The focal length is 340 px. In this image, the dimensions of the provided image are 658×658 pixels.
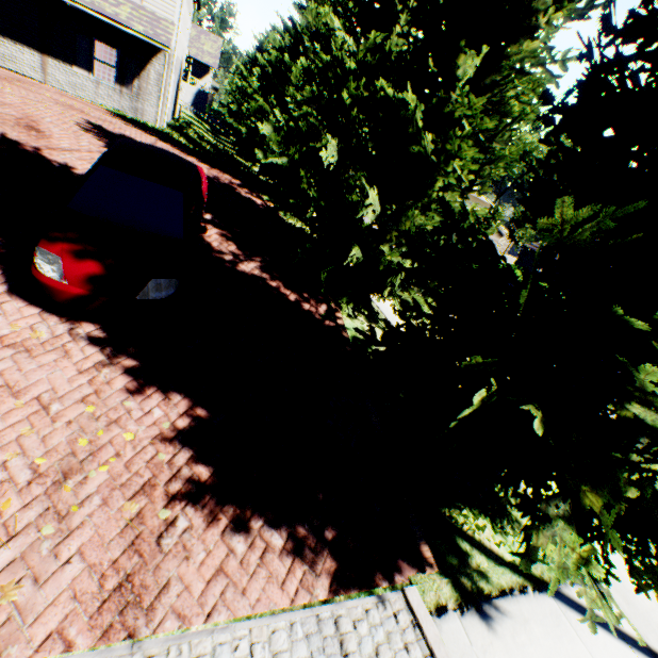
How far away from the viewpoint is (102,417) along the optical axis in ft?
13.2

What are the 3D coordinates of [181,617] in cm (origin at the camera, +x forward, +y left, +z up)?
(302, 132, -258)

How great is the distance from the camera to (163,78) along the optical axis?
52.3 feet

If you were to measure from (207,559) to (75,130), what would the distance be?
1156 cm

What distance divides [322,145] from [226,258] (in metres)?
6.35

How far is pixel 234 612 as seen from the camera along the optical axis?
3195 mm

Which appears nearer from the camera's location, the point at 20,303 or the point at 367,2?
the point at 20,303

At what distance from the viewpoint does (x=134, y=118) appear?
17.3 metres

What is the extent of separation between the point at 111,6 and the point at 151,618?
2122 centimetres

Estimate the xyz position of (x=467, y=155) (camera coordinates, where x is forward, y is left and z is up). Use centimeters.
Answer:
(666, -271, 336)

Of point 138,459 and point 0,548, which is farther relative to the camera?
point 138,459

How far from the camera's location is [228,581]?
3350 mm

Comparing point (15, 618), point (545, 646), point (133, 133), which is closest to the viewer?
point (15, 618)

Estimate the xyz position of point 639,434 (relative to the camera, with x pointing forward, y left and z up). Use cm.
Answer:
(269, -247, -84)

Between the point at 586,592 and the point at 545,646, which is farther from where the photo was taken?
the point at 545,646

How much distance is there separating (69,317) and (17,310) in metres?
0.57

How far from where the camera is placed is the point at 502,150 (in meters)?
7.69

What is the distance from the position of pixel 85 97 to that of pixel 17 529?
806 inches

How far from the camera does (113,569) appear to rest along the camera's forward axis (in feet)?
10.1

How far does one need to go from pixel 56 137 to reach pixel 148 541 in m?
9.96

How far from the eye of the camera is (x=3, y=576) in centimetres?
276

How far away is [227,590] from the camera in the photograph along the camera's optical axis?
330cm

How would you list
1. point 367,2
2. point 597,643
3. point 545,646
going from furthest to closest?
1. point 367,2
2. point 597,643
3. point 545,646
